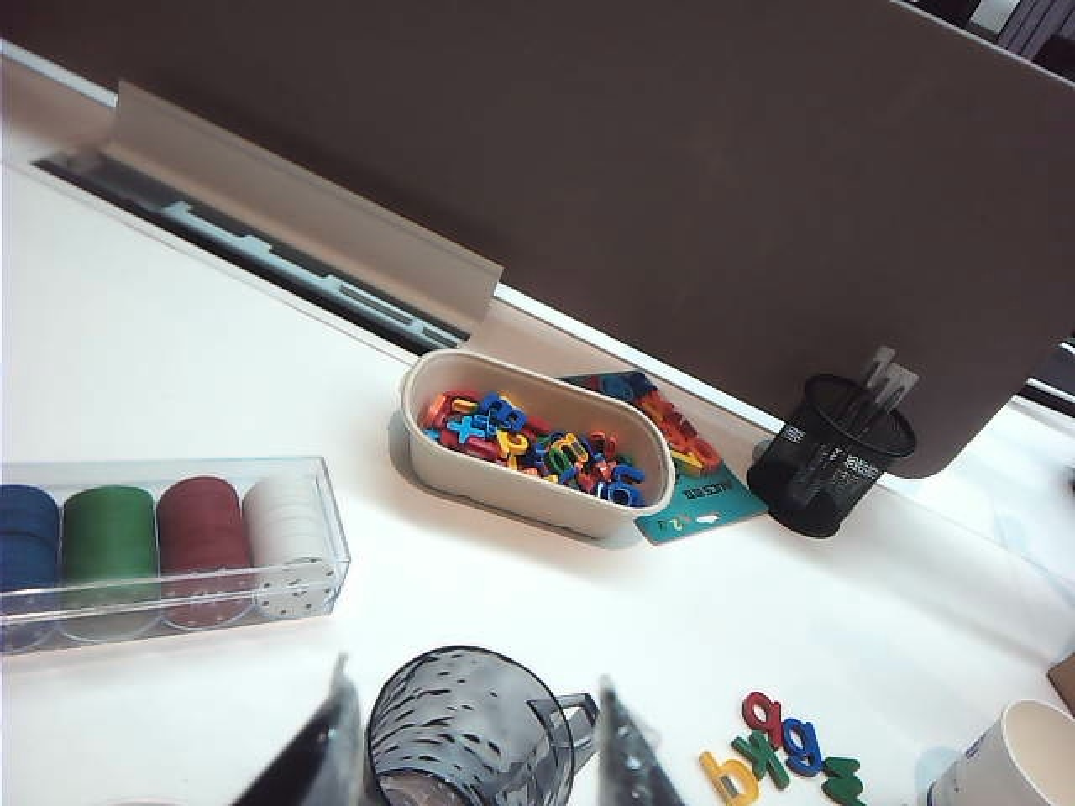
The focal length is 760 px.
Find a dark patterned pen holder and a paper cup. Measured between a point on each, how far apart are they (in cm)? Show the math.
Dark patterned pen holder: at (837, 444), depth: about 56.4 cm
Paper cup: at (1020, 763), depth: about 41.2 cm
Offset across the image: about 16.9 cm
Depth offset = 56.4 - 41.2 = 15.2 cm
Distance = sqrt(offset across the image^2 + depth offset^2) = sqrt(16.9^2 + 15.2^2) = 22.7 cm
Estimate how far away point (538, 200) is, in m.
0.644
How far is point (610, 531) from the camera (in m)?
0.502
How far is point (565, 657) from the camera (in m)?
0.432
